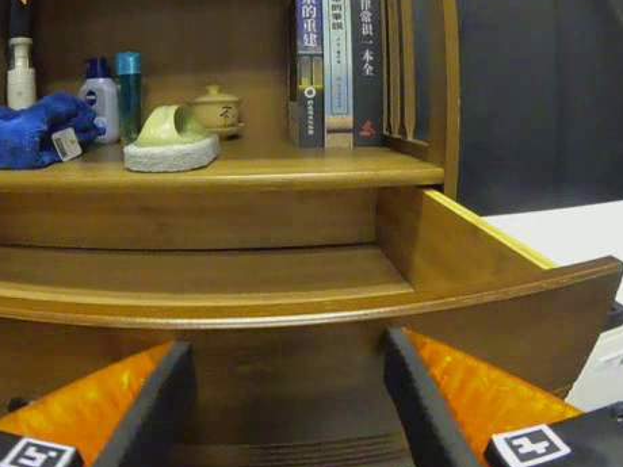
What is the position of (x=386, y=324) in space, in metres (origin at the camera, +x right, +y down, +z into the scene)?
(0.025, 0.036, 0.146)

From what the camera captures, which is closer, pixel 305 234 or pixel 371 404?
pixel 371 404

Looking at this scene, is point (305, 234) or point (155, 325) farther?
point (305, 234)

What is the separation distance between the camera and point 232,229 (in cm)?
47.8

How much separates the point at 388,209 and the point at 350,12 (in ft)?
0.907

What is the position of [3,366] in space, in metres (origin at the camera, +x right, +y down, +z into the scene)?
(-0.118, 0.066, 0.137)

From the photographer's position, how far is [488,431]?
0.088 metres

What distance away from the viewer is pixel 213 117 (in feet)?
1.950

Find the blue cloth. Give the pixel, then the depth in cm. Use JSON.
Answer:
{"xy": [0, 137], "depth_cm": 34.4}

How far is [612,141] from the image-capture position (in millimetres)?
1021

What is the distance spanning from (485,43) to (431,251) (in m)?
0.986

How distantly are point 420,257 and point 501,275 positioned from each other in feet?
0.460

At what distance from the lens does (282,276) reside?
0.432m

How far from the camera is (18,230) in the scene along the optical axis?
449 millimetres

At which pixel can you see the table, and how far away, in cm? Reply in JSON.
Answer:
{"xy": [271, 172], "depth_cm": 36.2}

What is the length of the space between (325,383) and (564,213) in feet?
2.235

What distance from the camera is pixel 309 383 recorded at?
0.151 m

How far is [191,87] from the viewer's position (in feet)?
2.167
